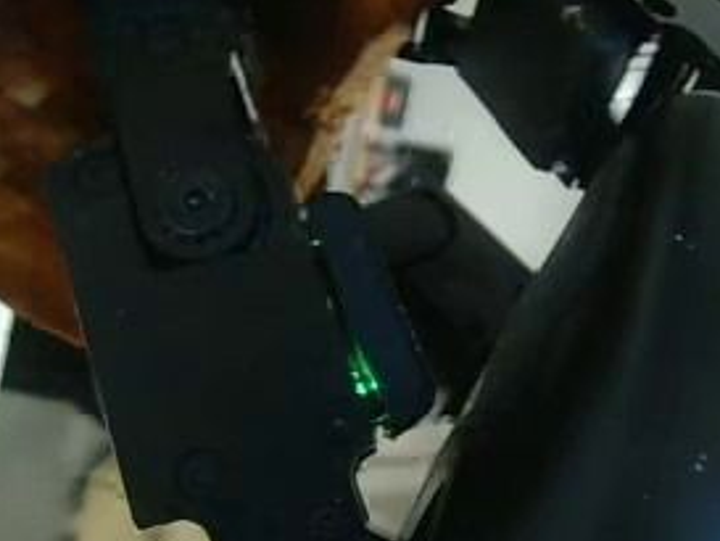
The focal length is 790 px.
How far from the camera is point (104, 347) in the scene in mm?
77

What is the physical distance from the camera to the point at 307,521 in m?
0.072

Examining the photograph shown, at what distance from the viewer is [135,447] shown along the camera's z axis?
0.075 m

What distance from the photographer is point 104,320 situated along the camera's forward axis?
0.254 ft

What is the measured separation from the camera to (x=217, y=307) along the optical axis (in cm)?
7.7
